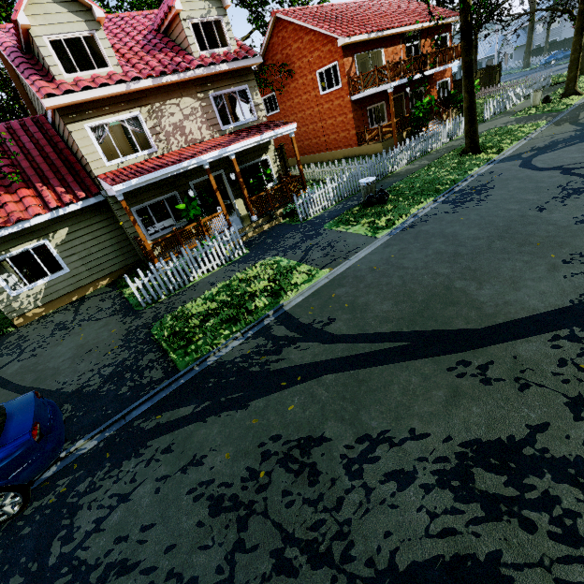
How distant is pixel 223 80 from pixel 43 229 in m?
9.36

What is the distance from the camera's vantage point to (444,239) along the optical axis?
8.13m

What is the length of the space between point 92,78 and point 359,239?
10.5 meters

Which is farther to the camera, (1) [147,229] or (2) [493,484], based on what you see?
(1) [147,229]

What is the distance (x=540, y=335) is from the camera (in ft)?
15.1

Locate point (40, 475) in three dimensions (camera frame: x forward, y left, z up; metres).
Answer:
(4.80, 4.03, -2.95)

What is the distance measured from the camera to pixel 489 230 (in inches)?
308

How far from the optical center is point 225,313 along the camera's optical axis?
7.80 metres

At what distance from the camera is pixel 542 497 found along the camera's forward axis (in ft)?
9.78

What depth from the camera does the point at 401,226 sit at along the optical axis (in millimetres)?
9777

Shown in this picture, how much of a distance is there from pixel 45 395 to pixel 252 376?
17.1 feet

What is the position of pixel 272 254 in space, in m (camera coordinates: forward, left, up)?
(10.50, 0.67, 1.32)

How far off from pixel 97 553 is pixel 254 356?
3.54 metres

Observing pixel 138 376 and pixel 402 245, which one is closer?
pixel 138 376

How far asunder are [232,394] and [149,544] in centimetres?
226

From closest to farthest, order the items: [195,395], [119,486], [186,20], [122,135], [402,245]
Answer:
[119,486]
[195,395]
[402,245]
[186,20]
[122,135]

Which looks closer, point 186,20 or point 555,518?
point 555,518

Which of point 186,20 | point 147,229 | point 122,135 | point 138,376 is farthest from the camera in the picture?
point 147,229

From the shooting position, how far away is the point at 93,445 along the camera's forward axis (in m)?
5.37

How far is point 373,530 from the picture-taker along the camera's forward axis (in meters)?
3.14

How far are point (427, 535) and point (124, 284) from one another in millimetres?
12371

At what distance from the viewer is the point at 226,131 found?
1342 cm

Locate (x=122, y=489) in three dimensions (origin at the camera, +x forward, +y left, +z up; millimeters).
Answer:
(4414, 2510, -2927)
